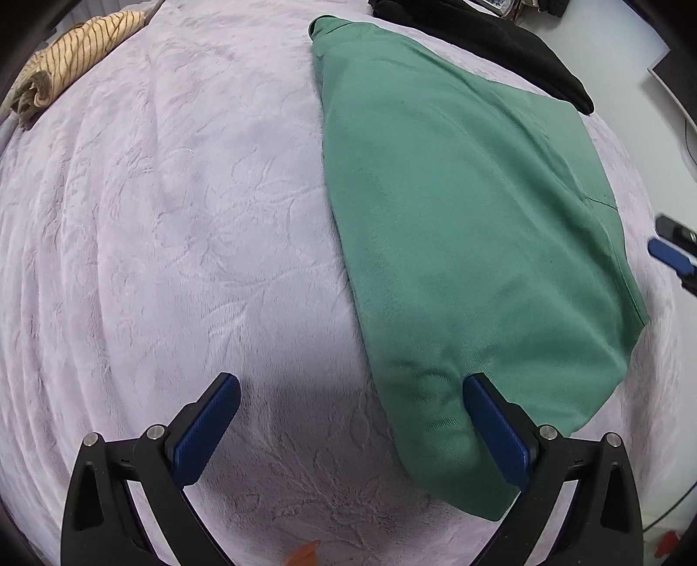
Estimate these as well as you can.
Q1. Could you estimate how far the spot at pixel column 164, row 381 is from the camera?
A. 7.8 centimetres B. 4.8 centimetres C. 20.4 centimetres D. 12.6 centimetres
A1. D

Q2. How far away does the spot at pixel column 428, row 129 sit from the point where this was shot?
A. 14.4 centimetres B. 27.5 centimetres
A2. A

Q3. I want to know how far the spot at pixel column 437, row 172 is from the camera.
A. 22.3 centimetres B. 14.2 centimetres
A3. B

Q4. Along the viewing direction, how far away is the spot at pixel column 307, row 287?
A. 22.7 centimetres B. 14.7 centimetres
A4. B

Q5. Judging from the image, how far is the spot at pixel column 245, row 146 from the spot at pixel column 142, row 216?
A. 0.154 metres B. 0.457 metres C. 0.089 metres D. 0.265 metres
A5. C

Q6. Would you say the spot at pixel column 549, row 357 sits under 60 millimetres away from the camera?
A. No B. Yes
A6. A

